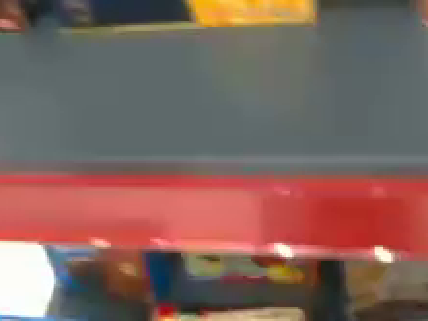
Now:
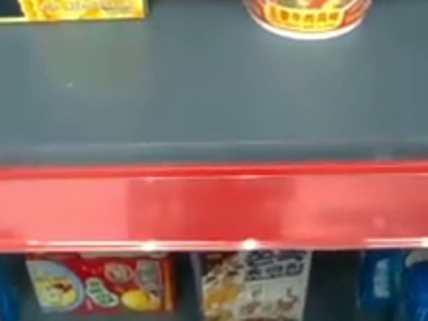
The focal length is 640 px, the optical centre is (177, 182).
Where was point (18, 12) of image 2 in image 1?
[191, 19]
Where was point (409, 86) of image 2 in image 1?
out of view
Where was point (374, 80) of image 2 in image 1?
out of view
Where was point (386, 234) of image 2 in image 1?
out of view
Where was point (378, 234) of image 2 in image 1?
out of view
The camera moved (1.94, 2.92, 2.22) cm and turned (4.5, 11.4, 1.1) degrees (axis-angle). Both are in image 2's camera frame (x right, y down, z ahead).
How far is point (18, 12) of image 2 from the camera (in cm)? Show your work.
Match in image 1: (191, 19)
Lens distortion: small
Corrected for the turn = (191, 19) rotated by (-4.5, -11.4, -1.1) degrees = (61, 71)
Disparity in y = 71 - 12 = 59 px
Pixels from centre = 71 - 182 = -111 px
Depth = (focal length * move down - pixels from centre * move ahead) / disparity = (640 * 2.92 - (-111) * 2.22) / 59 = (1868.8 - (-246.42)) / 59 = 2115.22 / 59 = 35.9 cm
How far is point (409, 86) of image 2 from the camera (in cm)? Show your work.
Match in image 1: out of view, so can't triangulate
Depth by eye ~ 31.2 cm
